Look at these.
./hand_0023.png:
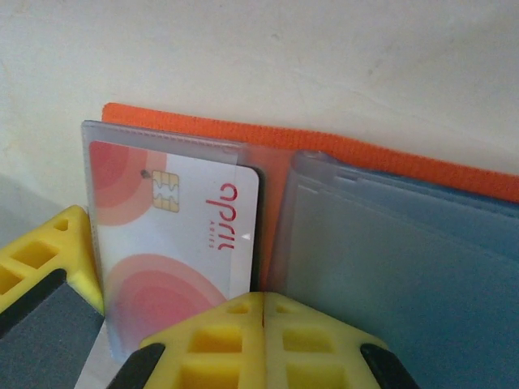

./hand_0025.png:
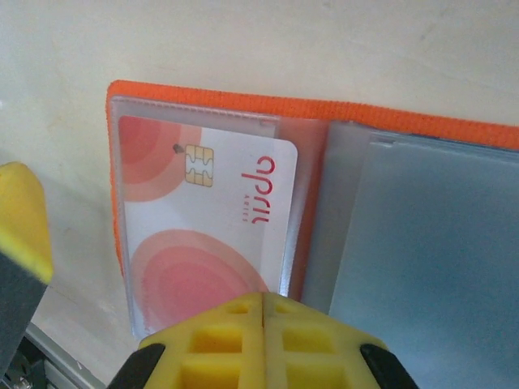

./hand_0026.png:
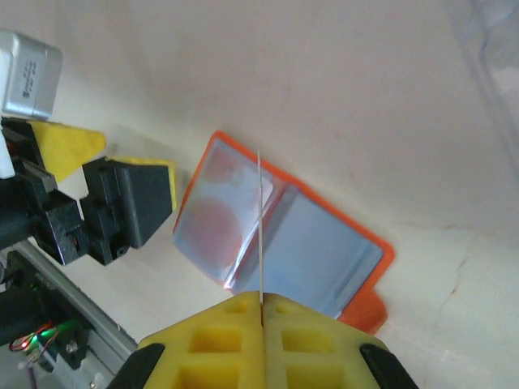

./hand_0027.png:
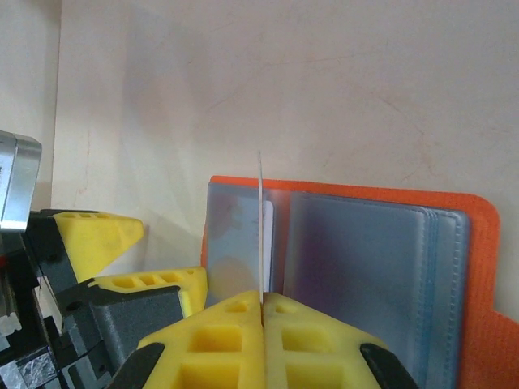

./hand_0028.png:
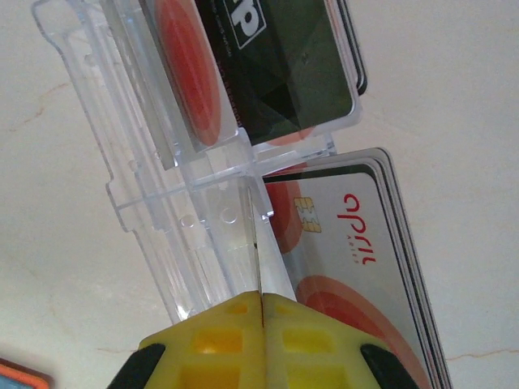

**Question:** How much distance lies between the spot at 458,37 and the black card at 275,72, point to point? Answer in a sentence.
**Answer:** The spot at 458,37 and the black card at 275,72 sit about 146 millimeters from each other.

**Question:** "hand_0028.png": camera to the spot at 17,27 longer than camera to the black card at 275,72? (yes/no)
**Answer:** Yes

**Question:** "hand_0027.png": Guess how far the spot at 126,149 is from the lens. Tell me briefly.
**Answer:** The spot at 126,149 is at a depth of 299 millimeters.

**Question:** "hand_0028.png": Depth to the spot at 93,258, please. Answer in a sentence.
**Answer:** The range from the camera to the spot at 93,258 is 193 millimeters.

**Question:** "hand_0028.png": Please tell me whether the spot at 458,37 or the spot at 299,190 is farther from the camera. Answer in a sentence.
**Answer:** In terms of distance to the camera, between the spot at 458,37 and the spot at 299,190 the larger belongs to the spot at 458,37.

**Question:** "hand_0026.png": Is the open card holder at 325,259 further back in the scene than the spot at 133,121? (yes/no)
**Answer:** No

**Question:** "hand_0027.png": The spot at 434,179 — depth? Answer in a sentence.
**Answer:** In camera coordinates, the spot at 434,179 has a depth of 104 millimeters.

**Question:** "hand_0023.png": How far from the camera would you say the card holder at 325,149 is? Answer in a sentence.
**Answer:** The z-distance from the camera to the card holder at 325,149 is 77 millimeters.

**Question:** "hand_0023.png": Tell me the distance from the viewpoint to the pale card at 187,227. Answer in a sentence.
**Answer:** The distance between the lens and the pale card at 187,227 is 92 millimeters.

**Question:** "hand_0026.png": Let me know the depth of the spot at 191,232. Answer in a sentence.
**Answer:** The z-distance from the camera to the spot at 191,232 is 261 millimeters.

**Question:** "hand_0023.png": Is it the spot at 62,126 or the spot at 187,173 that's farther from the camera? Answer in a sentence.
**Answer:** Ranking the spot at 62,126 and the spot at 187,173 by depth, the farther comes out as the spot at 62,126.

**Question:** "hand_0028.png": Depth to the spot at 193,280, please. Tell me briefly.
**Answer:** The depth of the spot at 193,280 is 195 millimeters.

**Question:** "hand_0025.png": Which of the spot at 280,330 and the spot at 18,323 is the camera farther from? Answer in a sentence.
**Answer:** Of the spot at 280,330 and the spot at 18,323, the one with the larger depth is the spot at 18,323.

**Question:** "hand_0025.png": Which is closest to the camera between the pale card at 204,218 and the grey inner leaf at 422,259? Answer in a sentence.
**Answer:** Looking at the pale card at 204,218 and the grey inner leaf at 422,259, what sits nearer the lens is the grey inner leaf.

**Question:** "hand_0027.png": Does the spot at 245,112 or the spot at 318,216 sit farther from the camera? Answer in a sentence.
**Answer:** When the spot at 245,112 and the spot at 318,216 are compared by camera distance, the farther is the spot at 245,112.

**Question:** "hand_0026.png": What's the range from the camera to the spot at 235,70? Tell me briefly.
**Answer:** The spot at 235,70 sits 228 millimeters from the camera.

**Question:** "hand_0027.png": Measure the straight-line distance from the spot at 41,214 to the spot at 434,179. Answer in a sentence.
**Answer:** The distance of the spot at 41,214 from the spot at 434,179 is about 239 millimeters.

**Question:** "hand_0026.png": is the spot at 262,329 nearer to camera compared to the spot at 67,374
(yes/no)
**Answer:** Yes

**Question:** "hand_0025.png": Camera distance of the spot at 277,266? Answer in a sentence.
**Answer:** Judging by eye, the spot at 277,266 is 95 millimeters from the camera.

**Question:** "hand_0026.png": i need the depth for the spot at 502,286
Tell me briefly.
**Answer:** The depth of the spot at 502,286 is 155 millimeters.

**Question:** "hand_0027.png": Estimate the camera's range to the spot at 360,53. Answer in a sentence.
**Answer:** The camera is separated from the spot at 360,53 by 124 millimeters.

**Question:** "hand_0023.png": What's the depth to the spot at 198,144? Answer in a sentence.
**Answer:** The z-distance from the camera to the spot at 198,144 is 84 millimeters.

